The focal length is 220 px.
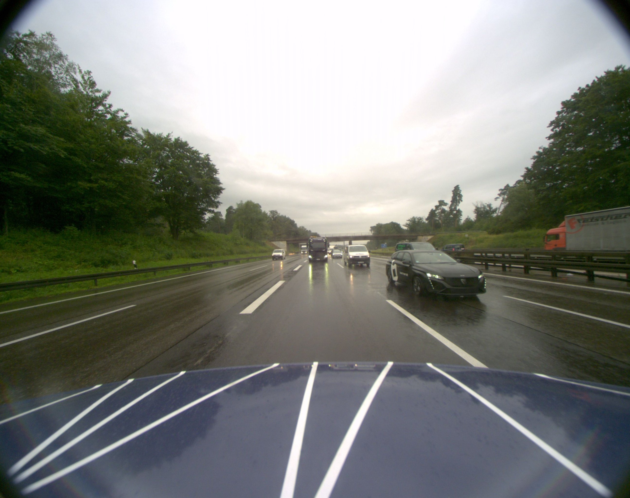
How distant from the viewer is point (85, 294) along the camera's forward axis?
1022 centimetres

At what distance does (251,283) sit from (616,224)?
2693 cm

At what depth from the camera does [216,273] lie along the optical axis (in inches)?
688

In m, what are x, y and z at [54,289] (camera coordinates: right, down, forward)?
(-12.47, 1.82, 10.55)

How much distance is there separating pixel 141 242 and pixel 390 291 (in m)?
24.6

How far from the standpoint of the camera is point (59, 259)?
1325 centimetres

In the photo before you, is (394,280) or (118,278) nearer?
(394,280)

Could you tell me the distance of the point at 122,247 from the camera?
66.1 feet

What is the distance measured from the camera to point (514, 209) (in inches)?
2136

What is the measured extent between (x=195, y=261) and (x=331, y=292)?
20.5 meters

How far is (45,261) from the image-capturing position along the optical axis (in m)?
12.7

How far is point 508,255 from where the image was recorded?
12536 millimetres

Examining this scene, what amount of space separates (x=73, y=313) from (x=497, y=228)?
243 ft

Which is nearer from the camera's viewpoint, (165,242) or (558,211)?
(165,242)

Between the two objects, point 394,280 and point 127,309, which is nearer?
point 127,309

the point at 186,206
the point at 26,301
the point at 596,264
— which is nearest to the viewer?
the point at 26,301

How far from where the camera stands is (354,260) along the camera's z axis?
63.8 feet

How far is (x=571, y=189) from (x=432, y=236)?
143 feet

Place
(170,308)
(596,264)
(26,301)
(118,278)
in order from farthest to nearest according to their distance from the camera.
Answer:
(118,278) → (596,264) → (26,301) → (170,308)

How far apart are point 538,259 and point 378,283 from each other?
9.88 meters

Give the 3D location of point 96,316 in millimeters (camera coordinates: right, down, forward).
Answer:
(-6190, 1841, 6232)

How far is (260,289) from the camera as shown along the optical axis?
9.82 m

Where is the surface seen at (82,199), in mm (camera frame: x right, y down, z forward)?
(-17986, -3984, 16998)
